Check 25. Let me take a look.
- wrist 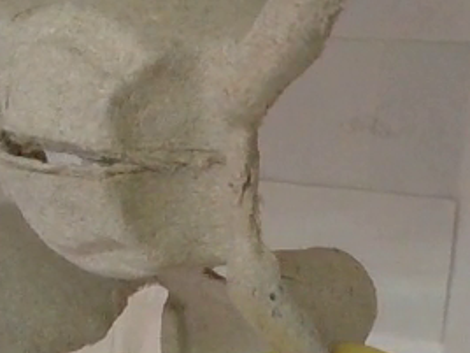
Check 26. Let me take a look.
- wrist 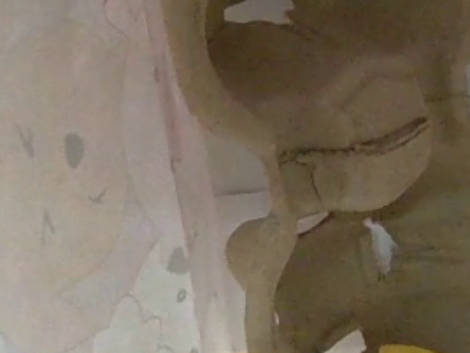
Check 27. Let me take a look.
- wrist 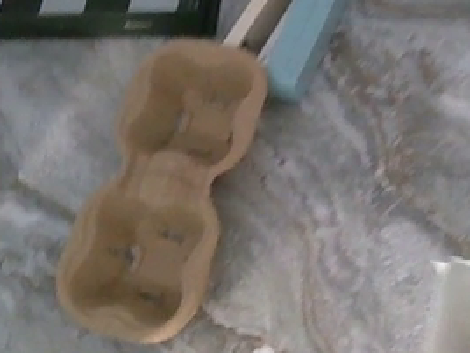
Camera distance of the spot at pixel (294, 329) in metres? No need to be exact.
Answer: 0.46
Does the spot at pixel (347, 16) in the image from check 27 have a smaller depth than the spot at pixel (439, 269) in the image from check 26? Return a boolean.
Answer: false
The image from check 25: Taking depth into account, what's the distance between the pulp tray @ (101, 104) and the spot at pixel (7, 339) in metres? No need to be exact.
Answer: 0.06
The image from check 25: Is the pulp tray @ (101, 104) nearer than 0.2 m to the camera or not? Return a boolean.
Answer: true
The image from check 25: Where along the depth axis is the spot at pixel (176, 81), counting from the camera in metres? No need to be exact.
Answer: 0.09
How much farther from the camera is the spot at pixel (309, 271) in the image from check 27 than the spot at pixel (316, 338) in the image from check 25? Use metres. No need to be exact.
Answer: 0.39
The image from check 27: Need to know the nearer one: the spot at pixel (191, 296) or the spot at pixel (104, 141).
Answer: spot at pixel (191, 296)
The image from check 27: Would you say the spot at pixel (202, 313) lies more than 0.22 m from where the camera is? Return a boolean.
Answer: true
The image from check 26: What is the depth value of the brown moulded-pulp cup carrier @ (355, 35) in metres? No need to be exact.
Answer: 0.18
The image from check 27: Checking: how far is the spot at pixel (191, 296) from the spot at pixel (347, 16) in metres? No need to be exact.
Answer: 0.25
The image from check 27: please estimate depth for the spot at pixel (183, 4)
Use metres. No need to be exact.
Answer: 0.53
